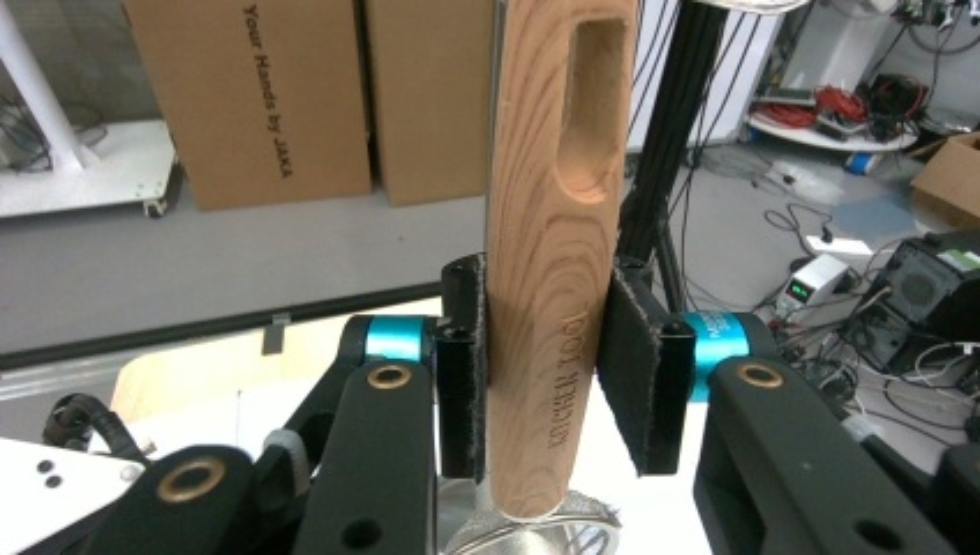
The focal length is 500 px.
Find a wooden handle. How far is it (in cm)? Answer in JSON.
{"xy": [546, 58], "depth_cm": 7.6}
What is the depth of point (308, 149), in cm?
174.3
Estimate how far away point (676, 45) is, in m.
1.097
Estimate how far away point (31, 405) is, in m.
1.171
